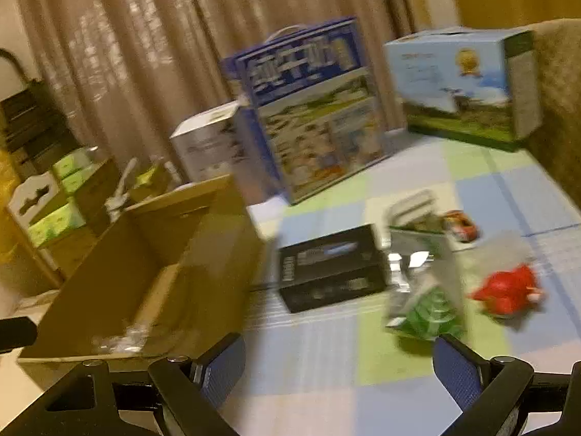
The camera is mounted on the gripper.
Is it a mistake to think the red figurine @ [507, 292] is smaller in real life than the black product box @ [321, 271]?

no

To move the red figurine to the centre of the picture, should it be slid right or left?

left

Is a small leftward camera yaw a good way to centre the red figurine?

no

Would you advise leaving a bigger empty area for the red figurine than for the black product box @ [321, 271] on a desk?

no

